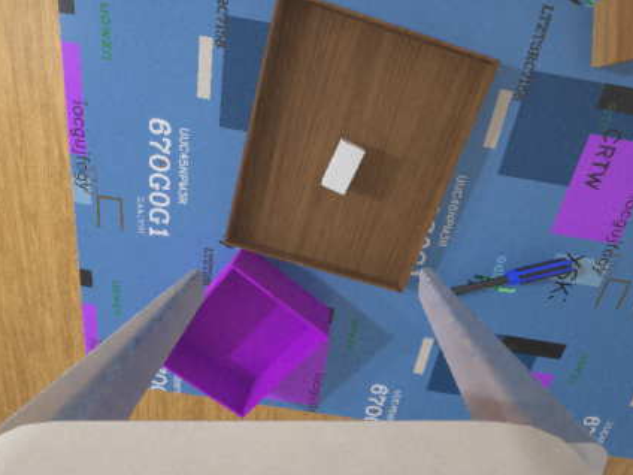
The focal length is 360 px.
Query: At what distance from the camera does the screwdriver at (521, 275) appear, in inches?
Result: 14.7 in
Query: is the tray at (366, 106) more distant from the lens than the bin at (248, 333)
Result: no
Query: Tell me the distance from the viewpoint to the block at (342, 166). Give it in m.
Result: 0.328 m
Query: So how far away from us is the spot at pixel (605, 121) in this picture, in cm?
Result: 32.8 cm
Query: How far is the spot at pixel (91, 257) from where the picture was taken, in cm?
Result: 41.1 cm
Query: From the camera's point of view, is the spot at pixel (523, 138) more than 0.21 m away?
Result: yes
